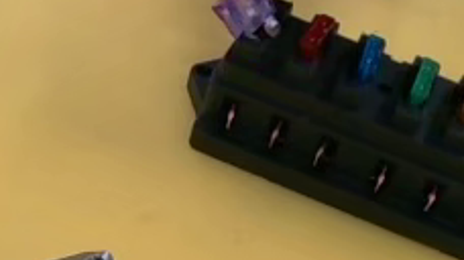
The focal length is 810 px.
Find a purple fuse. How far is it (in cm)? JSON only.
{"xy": [245, 9], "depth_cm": 23.1}
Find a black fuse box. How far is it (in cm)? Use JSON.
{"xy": [395, 145], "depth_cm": 22.8}
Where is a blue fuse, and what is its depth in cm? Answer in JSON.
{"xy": [371, 45], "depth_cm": 23.4}
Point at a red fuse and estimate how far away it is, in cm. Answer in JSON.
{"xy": [322, 29], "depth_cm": 23.3}
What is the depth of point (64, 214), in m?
0.22
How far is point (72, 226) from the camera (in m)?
0.22
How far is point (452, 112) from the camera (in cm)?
23.6
